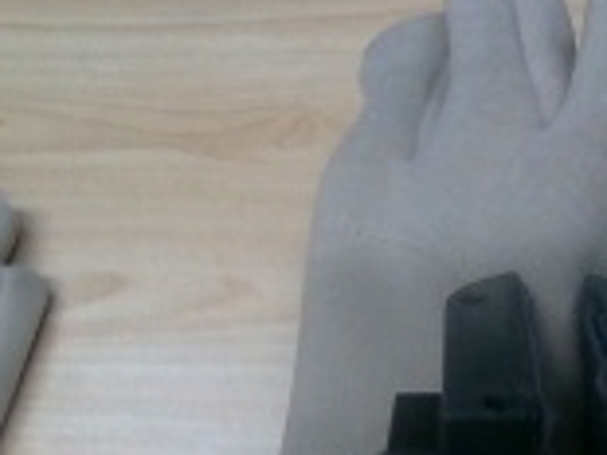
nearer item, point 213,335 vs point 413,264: point 413,264
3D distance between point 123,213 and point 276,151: 0.049 m
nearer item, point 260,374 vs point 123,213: point 260,374
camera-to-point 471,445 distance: 0.073 m
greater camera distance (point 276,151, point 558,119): point 276,151
